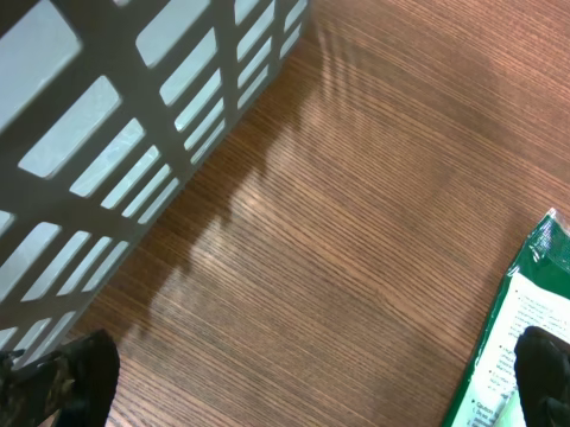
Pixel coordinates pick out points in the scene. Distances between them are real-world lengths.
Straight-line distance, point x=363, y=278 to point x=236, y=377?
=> 91 millimetres.
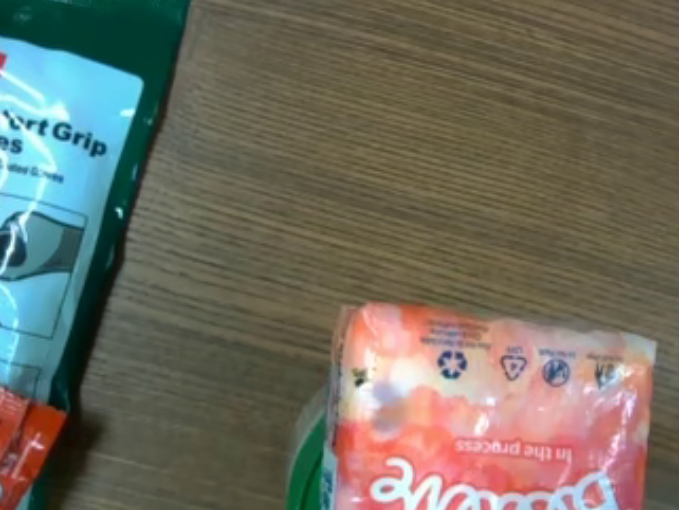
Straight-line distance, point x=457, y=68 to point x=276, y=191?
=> 75 millimetres.
